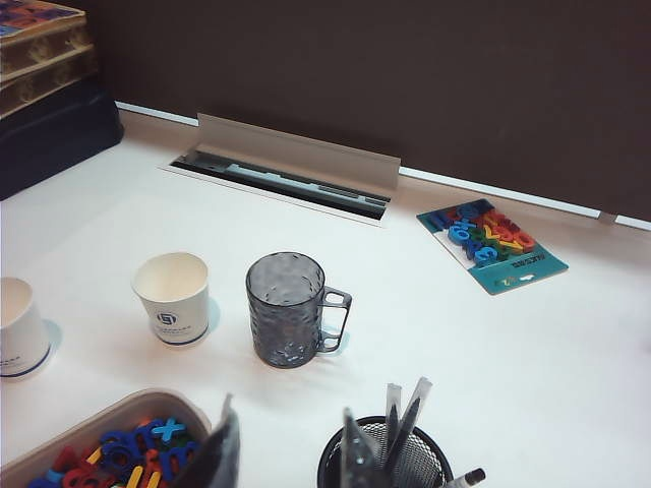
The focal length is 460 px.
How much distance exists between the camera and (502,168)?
714 millimetres

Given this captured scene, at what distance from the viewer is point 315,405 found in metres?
0.454

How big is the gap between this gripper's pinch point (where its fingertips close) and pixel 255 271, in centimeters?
37.3

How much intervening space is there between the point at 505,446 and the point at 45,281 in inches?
21.48

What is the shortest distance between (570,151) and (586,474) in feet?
1.421

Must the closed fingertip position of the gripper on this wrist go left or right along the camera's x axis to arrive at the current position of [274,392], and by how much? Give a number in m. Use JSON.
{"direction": "left", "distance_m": 0.048}

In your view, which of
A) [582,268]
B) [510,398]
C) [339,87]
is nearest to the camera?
[510,398]

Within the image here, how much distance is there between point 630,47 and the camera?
0.558 metres

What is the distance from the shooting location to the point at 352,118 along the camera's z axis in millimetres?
751

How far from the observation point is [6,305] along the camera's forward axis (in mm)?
462

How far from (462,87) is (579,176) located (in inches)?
8.51

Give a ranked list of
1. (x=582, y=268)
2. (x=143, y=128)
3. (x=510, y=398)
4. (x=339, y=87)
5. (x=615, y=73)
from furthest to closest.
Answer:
1. (x=143, y=128)
2. (x=339, y=87)
3. (x=582, y=268)
4. (x=615, y=73)
5. (x=510, y=398)

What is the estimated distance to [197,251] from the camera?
620mm

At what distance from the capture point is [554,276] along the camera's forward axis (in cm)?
61.4

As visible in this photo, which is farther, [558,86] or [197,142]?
[197,142]

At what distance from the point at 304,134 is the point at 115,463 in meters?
0.579

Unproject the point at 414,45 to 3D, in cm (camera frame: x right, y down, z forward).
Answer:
(11.6, -27.5, 64.6)

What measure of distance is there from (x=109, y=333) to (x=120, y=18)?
569 mm

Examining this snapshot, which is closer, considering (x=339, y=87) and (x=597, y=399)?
(x=597, y=399)

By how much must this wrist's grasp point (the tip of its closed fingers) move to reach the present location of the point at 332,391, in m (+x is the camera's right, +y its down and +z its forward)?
(0.010, 0.113, 0.370)

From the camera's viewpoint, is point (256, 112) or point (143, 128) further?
point (143, 128)

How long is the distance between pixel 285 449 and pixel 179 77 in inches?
26.29

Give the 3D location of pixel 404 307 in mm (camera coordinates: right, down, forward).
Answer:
(88, 79, 558)

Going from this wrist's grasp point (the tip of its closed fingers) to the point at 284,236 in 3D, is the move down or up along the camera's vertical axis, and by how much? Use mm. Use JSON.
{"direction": "up", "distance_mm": 46}

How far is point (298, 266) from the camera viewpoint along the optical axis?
48.5cm

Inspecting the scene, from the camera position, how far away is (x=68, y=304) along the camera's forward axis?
0.539 metres

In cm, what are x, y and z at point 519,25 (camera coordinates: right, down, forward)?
(23.7, -27.3, 58.6)
